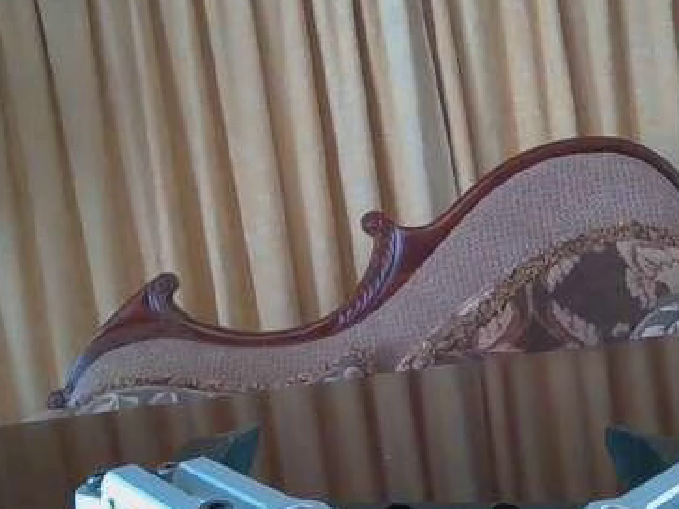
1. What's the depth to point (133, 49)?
2.39 metres
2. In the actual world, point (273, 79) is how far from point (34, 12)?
0.80 metres
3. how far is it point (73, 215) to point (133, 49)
0.57 metres
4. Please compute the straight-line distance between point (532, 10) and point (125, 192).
1.43 metres
